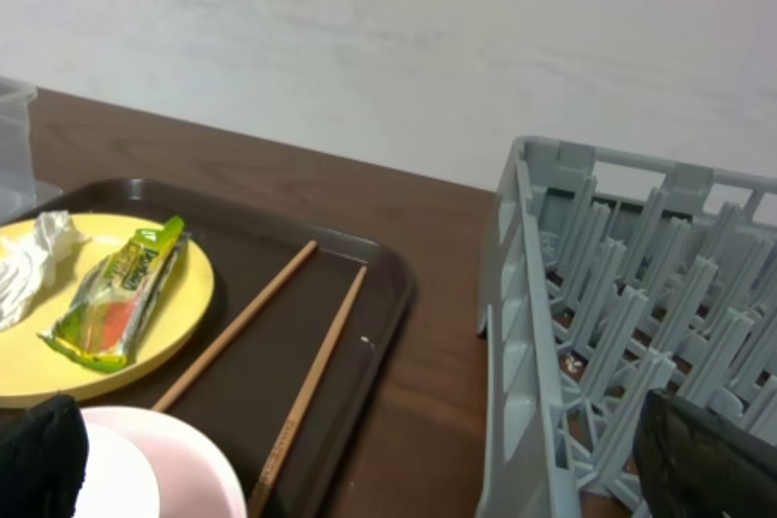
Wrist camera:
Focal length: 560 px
In photo terms, if a rope tied to the yellow plate at (0,369) is pulled leftwards, does the yellow plate at (0,369) move toward the centre or away from the centre? Answer: Away from the centre.
To tow the green-and-orange wrapper toward the nearer side edge of the picture, do you pull it left? Answer: Yes.
